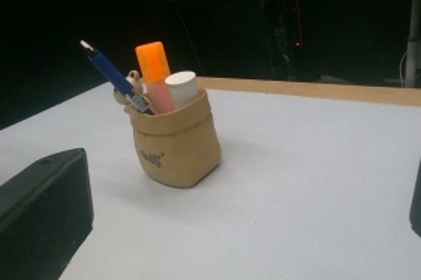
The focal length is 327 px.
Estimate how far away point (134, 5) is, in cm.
137.4
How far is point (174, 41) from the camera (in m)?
1.486
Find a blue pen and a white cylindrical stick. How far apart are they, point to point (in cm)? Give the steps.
Blue pen: at (114, 77), depth ≈ 27.1 cm
White cylindrical stick: at (179, 88), depth ≈ 27.3 cm
Offset in the image plane ≈ 5.4 cm
Depth offset = 27.3 − 27.1 = 0.2 cm
Straight-line distance = √(offset in the image plane² + depth offset²) = √(5.4² + 0.2²) = 5.4 cm
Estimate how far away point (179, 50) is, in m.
1.512
